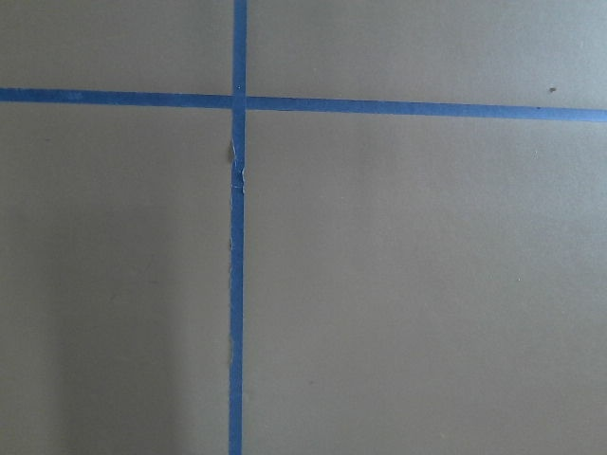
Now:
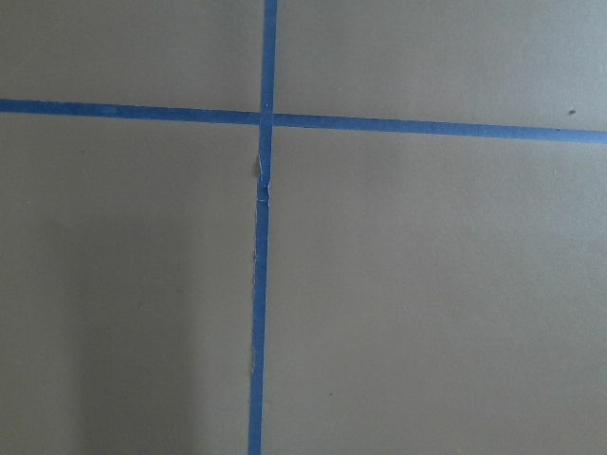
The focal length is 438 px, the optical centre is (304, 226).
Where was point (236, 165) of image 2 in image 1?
[209, 151]
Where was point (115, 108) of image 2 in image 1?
[80, 94]
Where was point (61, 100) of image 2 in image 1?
[23, 87]
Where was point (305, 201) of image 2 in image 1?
[282, 186]
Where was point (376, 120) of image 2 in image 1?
[352, 102]
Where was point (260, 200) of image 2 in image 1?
[235, 186]
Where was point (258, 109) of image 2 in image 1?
[230, 92]
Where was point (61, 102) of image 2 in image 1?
[23, 89]
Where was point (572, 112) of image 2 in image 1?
[553, 89]
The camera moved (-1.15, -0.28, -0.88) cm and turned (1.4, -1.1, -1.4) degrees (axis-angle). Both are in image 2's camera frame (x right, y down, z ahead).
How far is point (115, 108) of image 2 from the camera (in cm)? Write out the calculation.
Match in image 1: (80, 94)
Lens distortion: small
Without the rotation = (80, 94) rotated by (-1.4, 1.1, 1.4) degrees = (95, 102)
Disparity in x = 95 - 115 = -20 px
Pixels from centre = 95 - 304 = -209 px
Depth = (focal length * move right - pixels from centre * move ahead) / disparity = (438 * (-1.15) - (-209) * (-0.88)) / (-20) = (-503.7 - 183.92) / (-20) = -687.62 / (-20) = 34.4 cm
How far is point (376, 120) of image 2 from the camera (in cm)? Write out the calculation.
Match in image 1: (352, 102)
Lens distortion: small
Without the rotation = (352, 102) rotated by (-1.4, 1.1, 1.4) degrees = (363, 115)
Disparity in x = 363 - 376 = -13 px
Pixels from centre = 363 - 304 = 59 px
Depth = (focal length * move right - pixels from centre * move ahead) / disparity = (438 * (-1.15) - 59 * (-0.88)) / (-13) = (-503.7 - (-51.92)) / (-13) = -451.78 / (-13) = 34.8 cm
